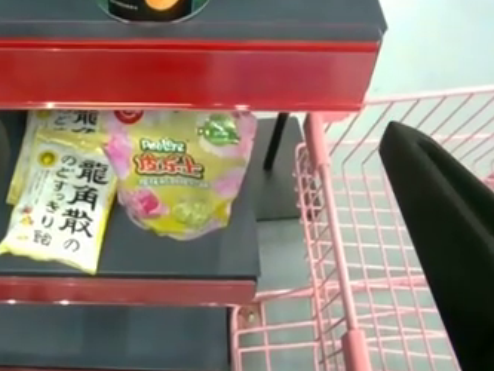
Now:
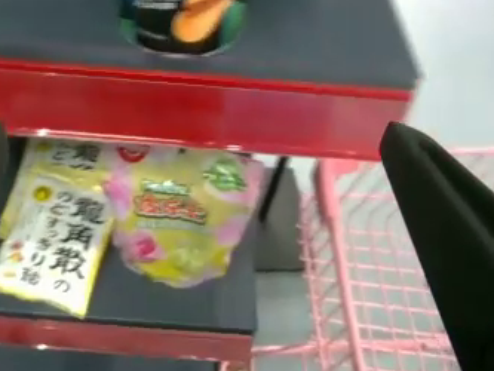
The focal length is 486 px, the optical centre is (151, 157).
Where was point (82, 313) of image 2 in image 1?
[93, 269]
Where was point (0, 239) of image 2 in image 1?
[11, 205]
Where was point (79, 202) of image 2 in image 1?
[83, 164]
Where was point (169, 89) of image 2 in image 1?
[146, 56]
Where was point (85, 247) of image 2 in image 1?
[91, 207]
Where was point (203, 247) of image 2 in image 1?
[204, 200]
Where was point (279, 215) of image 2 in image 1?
[282, 163]
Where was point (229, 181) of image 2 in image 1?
[223, 136]
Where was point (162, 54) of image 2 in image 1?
[136, 23]
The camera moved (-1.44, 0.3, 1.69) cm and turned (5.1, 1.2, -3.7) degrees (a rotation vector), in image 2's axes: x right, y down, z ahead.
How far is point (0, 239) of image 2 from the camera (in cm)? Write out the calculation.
Match in image 1: (11, 205)
Lens distortion: small
Without the rotation = (11, 205) rotated by (-5.1, -1.2, 3.7) degrees = (-6, 240)
Parallax in x = -6 - 0 = -6 px, too small to triangulate
Depth by eye: about 63.0 cm
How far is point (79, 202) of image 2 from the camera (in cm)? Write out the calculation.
Match in image 1: (83, 164)
Lens distortion: small
Without the rotation = (83, 164) rotated by (-5.1, -1.2, 3.7) degrees = (71, 203)
Parallax in x = 71 - 79 = -8 px, too small to triangulate
Depth by eye: about 64.4 cm
